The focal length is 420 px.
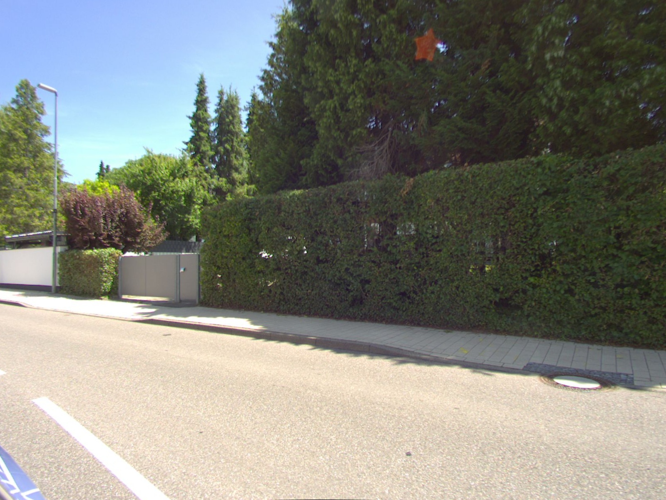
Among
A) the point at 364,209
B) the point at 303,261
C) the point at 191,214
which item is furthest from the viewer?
the point at 191,214

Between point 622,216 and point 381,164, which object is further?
point 381,164

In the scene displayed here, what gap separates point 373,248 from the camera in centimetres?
871

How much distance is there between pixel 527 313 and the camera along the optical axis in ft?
22.0

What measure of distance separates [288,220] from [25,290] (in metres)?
15.9

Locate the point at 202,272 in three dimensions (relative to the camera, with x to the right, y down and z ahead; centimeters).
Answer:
(-366, 62, 1155)

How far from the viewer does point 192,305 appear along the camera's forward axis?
41.2 feet

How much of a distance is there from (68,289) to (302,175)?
36.2 ft

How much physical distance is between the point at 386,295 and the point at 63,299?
13.4 metres

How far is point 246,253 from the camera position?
10.2m

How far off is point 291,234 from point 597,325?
593cm

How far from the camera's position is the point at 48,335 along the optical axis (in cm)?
820

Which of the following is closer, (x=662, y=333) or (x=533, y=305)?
(x=662, y=333)

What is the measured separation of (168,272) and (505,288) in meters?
10.4

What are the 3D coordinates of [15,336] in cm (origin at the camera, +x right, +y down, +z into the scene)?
(-627, 167, 809)

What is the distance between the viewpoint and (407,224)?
25.4ft

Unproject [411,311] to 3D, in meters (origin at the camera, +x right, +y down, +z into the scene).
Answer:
(1.46, 1.11, 7.84)

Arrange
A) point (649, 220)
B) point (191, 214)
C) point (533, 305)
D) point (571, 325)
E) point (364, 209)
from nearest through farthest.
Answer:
point (649, 220) → point (571, 325) → point (533, 305) → point (364, 209) → point (191, 214)

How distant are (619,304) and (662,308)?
0.50 metres

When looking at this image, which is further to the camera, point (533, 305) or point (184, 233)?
point (184, 233)

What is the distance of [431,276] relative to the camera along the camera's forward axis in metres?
7.53

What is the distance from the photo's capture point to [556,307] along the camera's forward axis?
6422 mm

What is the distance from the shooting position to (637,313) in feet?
20.3
